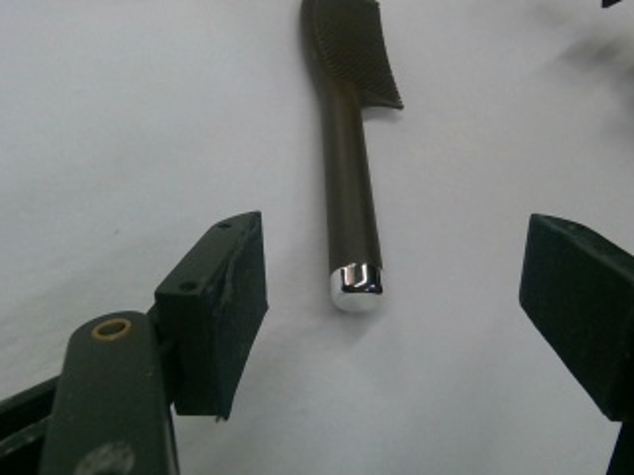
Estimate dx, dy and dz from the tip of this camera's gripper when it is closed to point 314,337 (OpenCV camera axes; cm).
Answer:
(-2.0, 3.3, 4.0)

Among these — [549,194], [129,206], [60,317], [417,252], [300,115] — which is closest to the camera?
[60,317]

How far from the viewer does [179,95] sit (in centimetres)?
19.2

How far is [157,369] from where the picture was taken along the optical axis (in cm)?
6.3

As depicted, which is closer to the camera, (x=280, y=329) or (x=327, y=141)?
(x=280, y=329)

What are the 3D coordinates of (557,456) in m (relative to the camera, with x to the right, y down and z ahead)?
(0.089, 0.081, 0.152)

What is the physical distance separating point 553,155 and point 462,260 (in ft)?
0.393

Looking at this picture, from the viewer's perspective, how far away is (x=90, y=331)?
7.2 cm

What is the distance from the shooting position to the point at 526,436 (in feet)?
0.500

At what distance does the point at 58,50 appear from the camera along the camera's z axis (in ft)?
0.609

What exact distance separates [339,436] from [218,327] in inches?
3.17

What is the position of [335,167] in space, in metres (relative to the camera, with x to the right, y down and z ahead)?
(0.008, -0.029, 0.179)

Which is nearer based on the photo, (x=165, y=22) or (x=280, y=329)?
(x=280, y=329)

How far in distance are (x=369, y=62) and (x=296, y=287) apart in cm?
13.9

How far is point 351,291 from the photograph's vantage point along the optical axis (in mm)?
145

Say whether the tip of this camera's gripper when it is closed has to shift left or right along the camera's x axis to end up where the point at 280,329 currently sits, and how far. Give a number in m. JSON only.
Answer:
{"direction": "left", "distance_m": 0.031}

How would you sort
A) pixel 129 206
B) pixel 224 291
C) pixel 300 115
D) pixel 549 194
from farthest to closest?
pixel 549 194 > pixel 300 115 > pixel 129 206 > pixel 224 291

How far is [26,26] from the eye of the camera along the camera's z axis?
7.36 inches

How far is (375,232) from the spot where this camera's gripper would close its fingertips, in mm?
52

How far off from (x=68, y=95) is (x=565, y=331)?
7.46 inches

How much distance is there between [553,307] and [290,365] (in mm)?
85

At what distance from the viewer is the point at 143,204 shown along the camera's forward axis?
0.160 metres

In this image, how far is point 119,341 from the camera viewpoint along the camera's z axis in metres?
0.069

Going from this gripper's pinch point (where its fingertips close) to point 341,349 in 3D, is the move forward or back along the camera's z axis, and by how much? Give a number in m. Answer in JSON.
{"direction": "forward", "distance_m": 0.041}

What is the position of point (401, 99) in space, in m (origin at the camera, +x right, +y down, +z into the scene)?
(0.045, -0.073, 0.225)

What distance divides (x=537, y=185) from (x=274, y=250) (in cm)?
16.0
